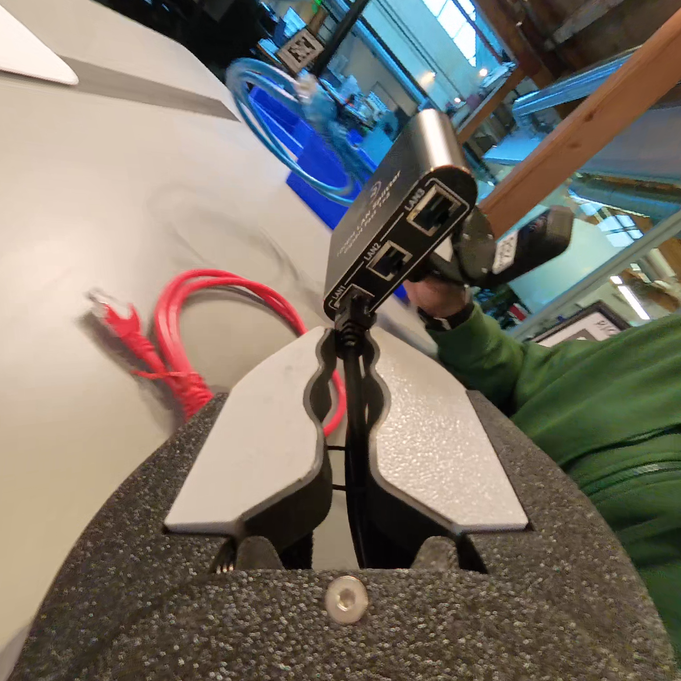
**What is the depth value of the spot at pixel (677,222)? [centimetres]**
262 centimeters

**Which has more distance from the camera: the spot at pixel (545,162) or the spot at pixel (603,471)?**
The spot at pixel (545,162)

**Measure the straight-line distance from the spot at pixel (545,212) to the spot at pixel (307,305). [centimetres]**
23 centimeters

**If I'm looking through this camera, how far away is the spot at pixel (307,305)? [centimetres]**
35 centimeters

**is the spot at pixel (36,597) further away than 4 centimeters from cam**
Yes

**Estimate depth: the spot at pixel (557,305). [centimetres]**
301 centimeters

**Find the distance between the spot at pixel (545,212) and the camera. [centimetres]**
32 centimeters

